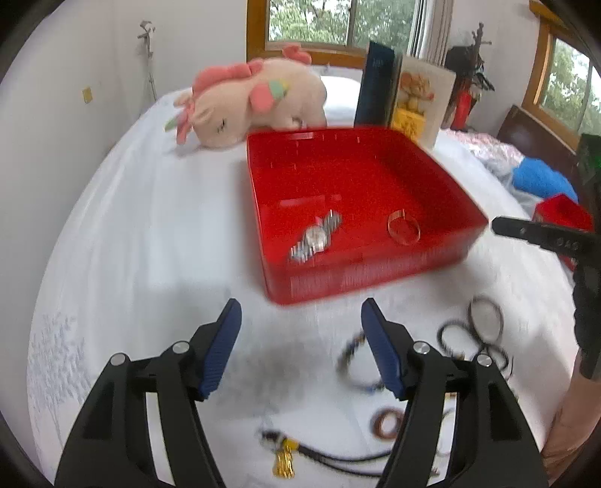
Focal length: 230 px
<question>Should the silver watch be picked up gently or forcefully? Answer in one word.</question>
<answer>Gently</answer>
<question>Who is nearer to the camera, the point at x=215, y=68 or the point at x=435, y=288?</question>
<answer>the point at x=435, y=288</answer>
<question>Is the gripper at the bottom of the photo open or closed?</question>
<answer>The gripper is open, with a wide gap between its two fingers.</answer>
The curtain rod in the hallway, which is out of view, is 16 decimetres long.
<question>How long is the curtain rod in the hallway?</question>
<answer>The curtain rod in the hallway is 16 decimetres long.</answer>
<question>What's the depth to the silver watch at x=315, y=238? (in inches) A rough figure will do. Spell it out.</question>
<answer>ten inches</answer>
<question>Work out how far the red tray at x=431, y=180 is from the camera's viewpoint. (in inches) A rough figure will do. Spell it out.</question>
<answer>eleven inches</answer>
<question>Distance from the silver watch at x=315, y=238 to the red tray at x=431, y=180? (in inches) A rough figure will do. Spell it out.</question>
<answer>eight inches</answer>
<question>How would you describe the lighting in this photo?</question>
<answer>Bright, with daylight from the windows</answer>
